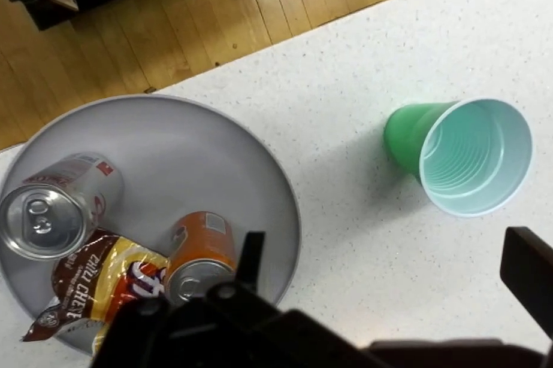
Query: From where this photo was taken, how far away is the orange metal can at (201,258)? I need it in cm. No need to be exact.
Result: 31 cm
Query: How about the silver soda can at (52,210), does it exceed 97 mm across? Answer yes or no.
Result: No
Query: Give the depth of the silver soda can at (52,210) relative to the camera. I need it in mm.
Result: 284 mm
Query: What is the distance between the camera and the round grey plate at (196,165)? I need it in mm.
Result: 396 mm
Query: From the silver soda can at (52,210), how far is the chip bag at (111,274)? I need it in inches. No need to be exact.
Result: 5 in
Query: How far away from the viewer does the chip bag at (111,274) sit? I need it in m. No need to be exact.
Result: 0.39 m
